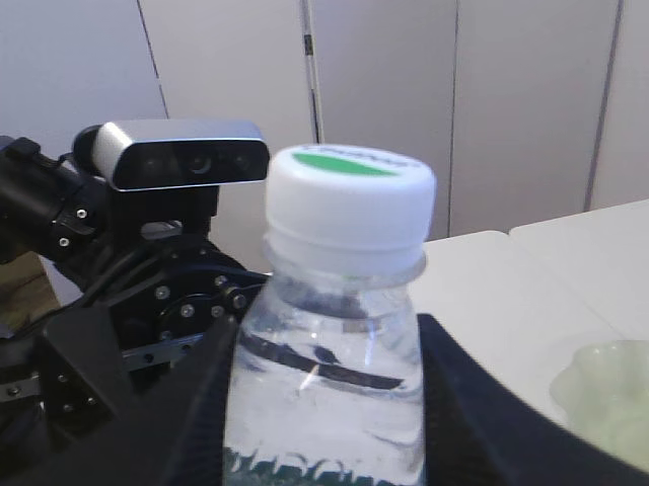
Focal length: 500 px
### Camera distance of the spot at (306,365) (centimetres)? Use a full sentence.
The z-distance from the camera to the spot at (306,365) is 9.2cm.

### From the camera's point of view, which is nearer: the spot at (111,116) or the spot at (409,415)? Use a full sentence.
Between the spot at (111,116) and the spot at (409,415), the one more in the foreground is the spot at (409,415).

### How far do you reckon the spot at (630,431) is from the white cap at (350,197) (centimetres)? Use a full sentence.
From the spot at (630,431) to the white cap at (350,197) it is 57.9cm.

